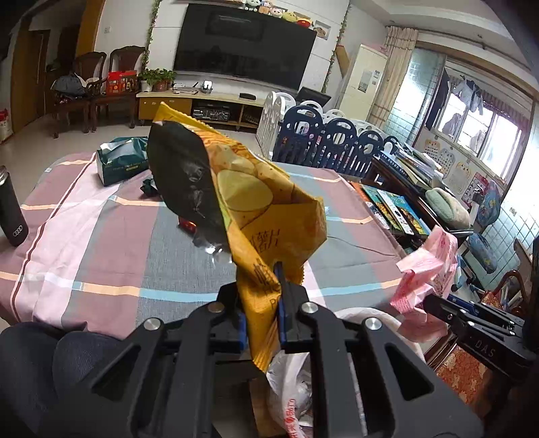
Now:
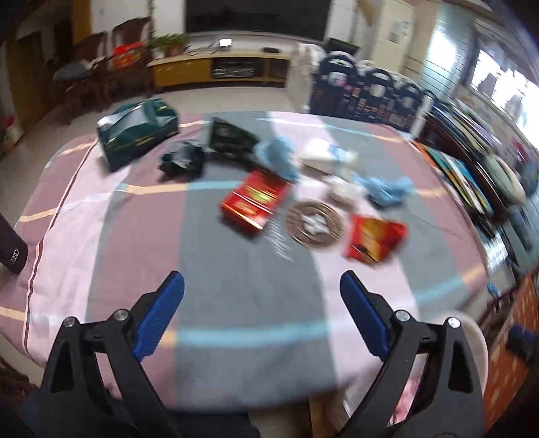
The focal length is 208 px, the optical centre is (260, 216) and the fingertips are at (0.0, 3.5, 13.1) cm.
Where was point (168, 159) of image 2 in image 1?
[148, 183]
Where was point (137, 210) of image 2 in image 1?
[122, 215]
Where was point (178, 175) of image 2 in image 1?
[153, 195]
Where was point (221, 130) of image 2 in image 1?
[187, 166]
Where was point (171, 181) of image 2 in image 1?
[148, 199]
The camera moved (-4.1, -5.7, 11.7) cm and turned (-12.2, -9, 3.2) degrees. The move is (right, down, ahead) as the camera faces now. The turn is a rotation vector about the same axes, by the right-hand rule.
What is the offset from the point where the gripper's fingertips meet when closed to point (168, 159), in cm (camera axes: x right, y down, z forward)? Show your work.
Match in image 1: (148, 183)
Lens distortion: too large to triangulate
Estimated depth ≈ 28.0 cm
Right of the camera ≈ -13.7 cm
Down from the camera ≈ -8.5 cm
Offset = (right, down, depth) − fingertips = (-13.7, -8.5, 28.0) − (0.0, 3.5, 13.1) = (-13.7, -12.0, 14.9) cm
Would closing now pinch that exact spot? no
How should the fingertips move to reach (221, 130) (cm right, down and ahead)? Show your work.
Match in image 1: (187, 166)
Lens distortion: small
Corrected for the turn = (187, 166) rotated by (12.2, 9, -3.2) degrees = (214, 123)
Parallax in x = 214 − 221 = -7 px, too small to triangulate
Estimated depth ≈ 30.0 cm
Right of the camera ≈ -6.1 cm
Down from the camera ≈ -13.4 cm
Offset = (right, down, depth) − fingertips = (-6.1, -13.4, 30.0) − (0.0, 3.5, 13.1) = (-6.1, -16.9, 16.9) cm
Would closing now pinch that exact spot? no
